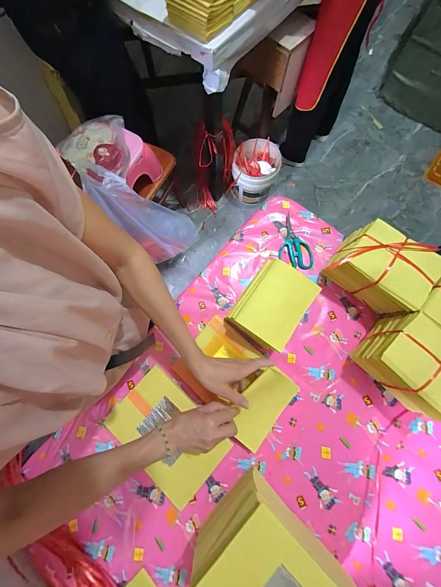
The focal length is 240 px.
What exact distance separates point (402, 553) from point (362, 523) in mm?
81

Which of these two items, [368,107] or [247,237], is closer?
[247,237]

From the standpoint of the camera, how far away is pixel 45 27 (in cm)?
71.3

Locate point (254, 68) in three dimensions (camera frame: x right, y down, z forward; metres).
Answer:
(0.143, -0.983, 1.006)

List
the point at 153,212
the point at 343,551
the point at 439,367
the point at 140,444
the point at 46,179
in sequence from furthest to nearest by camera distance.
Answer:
the point at 153,212, the point at 343,551, the point at 439,367, the point at 140,444, the point at 46,179

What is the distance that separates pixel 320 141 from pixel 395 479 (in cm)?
163.9

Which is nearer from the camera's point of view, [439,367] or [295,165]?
[439,367]

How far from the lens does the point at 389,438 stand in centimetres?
55.8

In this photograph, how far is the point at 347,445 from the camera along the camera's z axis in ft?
1.812

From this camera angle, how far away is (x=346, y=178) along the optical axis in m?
1.452

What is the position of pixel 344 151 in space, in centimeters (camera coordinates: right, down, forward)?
(74.5, -87.6, 147.6)

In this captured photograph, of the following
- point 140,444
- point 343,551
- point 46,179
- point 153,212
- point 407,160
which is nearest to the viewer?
point 46,179

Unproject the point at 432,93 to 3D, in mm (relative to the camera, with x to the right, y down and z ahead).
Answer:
(1114, -1068, 1291)

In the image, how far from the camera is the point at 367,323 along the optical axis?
59.9 centimetres

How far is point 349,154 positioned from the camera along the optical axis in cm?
147.1

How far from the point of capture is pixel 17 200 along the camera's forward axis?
16.6 cm

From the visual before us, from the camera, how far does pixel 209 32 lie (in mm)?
643

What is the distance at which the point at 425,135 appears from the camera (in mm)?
1434

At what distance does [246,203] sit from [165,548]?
4.690 feet

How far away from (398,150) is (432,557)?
1768 millimetres

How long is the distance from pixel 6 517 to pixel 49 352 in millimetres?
229

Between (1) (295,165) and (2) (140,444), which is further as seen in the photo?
(1) (295,165)

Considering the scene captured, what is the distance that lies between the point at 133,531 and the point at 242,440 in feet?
0.932
